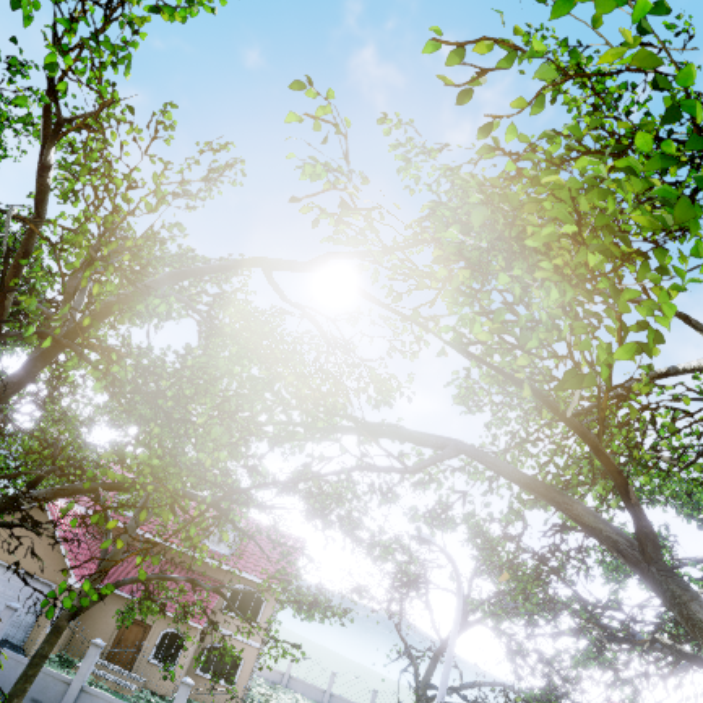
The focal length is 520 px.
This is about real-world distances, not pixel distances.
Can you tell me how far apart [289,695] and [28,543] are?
2434cm

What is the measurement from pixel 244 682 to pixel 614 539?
29.6m

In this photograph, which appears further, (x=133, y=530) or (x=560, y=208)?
(x=133, y=530)

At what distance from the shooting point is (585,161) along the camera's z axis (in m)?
2.25

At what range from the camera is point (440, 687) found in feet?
43.4

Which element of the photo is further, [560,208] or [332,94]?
[332,94]

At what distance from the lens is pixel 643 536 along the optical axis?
4.81 metres

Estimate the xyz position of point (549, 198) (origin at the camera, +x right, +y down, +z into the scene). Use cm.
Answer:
(92, -72, 239)

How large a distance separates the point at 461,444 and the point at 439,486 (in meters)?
2.01

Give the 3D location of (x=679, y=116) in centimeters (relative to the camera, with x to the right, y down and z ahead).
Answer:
(100, -72, 155)

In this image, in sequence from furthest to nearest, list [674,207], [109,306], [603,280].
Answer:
[109,306], [603,280], [674,207]

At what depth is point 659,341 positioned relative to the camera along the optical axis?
8.48 ft

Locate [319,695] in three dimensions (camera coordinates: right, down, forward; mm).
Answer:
(-2606, 26720, 42926)

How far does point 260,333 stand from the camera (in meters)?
9.94

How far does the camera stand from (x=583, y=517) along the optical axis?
18.0ft

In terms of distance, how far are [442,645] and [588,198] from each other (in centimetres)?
4342

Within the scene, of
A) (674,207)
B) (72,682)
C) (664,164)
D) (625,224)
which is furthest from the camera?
(72,682)

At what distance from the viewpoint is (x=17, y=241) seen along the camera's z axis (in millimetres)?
16659

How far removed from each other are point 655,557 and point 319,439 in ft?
11.6

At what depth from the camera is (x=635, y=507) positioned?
483 centimetres

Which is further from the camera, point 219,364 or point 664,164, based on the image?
point 219,364

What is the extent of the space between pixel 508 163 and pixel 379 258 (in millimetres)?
1387

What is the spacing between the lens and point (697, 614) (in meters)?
4.33
